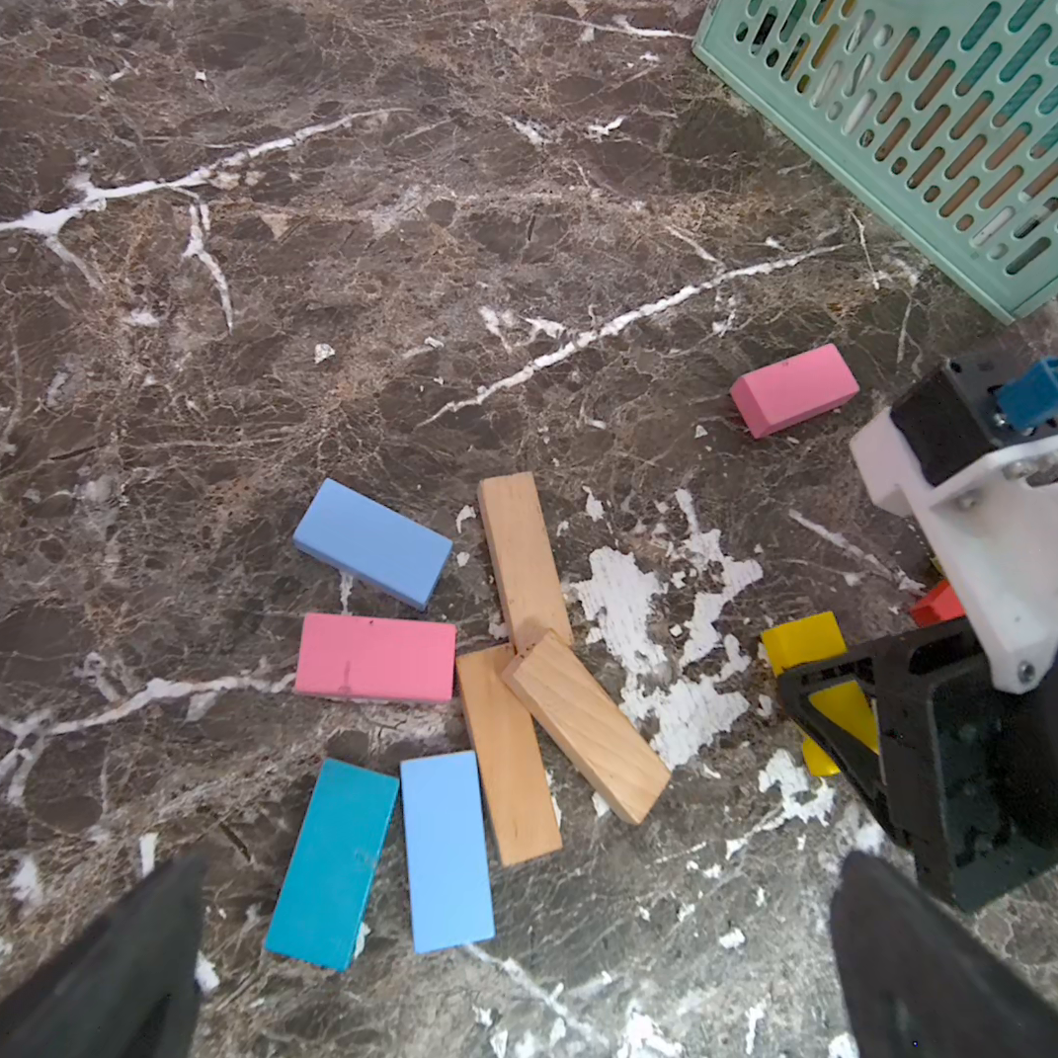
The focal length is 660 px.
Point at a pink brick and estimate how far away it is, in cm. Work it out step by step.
Location: (361, 655)
Edges: (300, 653), (453, 665)
Size in the image = √((453 − 300)² + (665 − 653)²) = 153 px
Real size ≈ 6.0 cm
Depth = focal length × real size ÷ size in the image = 660 × 6.0 ÷ 153 = 25.9 cm
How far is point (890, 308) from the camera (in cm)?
38.8
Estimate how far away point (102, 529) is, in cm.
27.4
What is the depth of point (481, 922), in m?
0.237
